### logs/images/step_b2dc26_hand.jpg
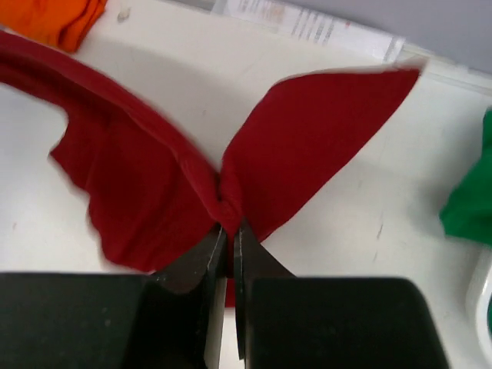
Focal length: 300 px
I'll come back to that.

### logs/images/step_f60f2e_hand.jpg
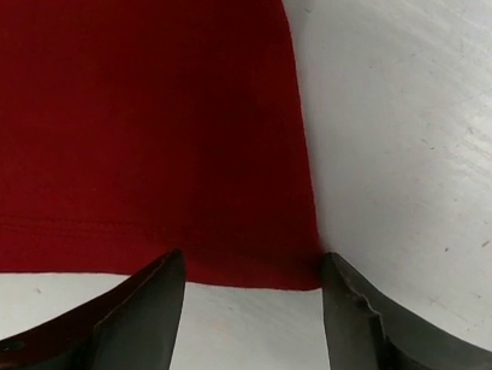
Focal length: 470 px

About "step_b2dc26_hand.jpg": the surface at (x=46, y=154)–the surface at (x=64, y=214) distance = 12.5 centimetres.
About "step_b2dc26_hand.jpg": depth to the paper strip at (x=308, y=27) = 47.4 centimetres.
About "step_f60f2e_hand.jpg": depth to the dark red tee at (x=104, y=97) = 13.3 centimetres.
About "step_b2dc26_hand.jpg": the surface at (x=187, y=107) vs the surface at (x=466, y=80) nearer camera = The surface at (x=466, y=80).
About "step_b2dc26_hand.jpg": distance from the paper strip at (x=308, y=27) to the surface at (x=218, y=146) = 23.7 centimetres.
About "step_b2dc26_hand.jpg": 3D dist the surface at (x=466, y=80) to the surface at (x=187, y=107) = 40.8 centimetres.
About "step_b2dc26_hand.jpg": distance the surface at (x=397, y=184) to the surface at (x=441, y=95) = 13.8 centimetres.
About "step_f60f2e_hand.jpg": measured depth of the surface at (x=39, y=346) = 7.6 centimetres.
